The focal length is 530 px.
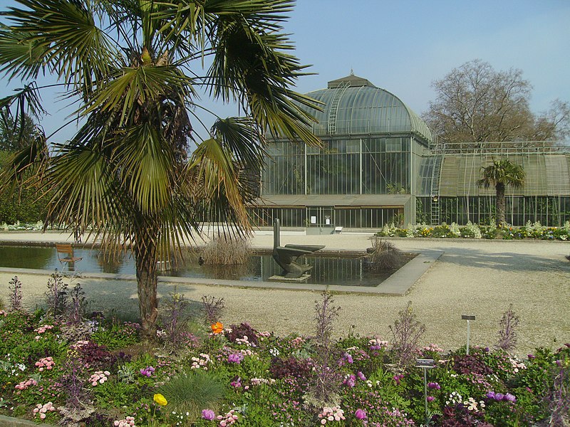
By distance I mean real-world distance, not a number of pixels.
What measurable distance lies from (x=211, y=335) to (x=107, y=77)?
2.83 m

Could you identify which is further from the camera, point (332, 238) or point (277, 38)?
point (332, 238)

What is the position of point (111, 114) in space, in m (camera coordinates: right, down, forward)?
(-1.71, -0.98, 5.26)

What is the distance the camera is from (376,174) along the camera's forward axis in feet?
115

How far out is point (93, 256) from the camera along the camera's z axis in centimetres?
1869

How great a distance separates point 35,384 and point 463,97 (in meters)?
45.1

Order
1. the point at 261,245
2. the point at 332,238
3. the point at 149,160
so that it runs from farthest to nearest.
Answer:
the point at 332,238 → the point at 261,245 → the point at 149,160

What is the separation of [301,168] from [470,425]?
33270mm

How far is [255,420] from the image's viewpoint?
3.78 meters

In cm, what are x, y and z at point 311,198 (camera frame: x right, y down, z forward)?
(171, -96, 3506)

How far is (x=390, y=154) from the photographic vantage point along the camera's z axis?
34.7 m

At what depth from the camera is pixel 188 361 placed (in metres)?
4.97

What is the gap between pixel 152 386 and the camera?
14.4 ft

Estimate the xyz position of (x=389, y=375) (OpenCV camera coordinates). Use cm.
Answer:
(88, 137, 452)

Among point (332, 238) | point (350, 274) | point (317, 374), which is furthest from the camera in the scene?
point (332, 238)

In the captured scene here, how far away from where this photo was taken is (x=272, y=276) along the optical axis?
12438 millimetres

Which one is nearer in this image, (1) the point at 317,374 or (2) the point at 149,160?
(1) the point at 317,374

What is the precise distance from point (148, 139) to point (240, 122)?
4.74 ft

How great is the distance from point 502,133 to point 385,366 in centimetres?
4418

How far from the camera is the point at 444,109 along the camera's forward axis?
4619 cm

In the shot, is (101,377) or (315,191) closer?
(101,377)

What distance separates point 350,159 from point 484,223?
9.34 meters

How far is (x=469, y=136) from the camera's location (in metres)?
45.3
